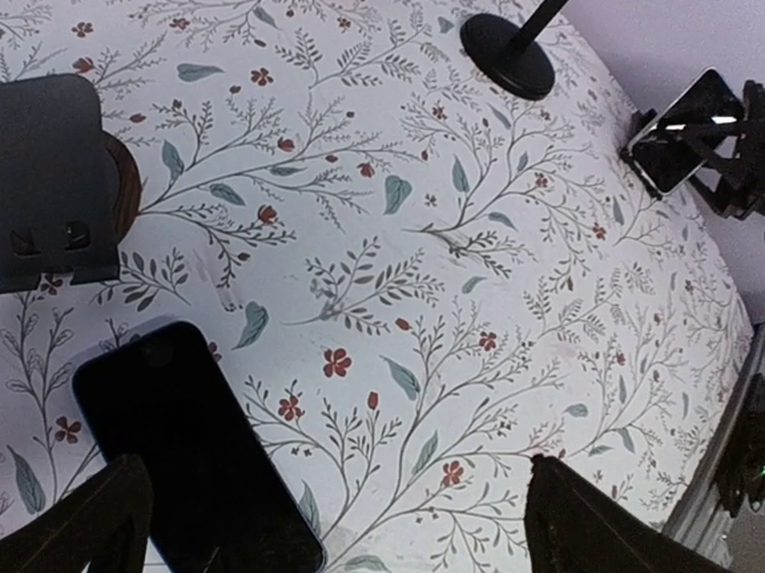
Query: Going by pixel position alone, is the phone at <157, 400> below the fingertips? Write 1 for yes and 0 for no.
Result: 0
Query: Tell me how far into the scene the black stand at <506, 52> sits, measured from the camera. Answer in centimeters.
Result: 39.6
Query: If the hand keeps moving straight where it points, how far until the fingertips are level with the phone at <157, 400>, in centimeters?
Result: 8.5
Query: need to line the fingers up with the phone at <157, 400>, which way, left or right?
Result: left
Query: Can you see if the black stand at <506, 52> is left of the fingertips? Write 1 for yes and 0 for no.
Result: 0
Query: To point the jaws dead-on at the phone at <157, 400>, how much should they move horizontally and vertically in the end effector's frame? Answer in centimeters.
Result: left: 8.4 and down: 5.8
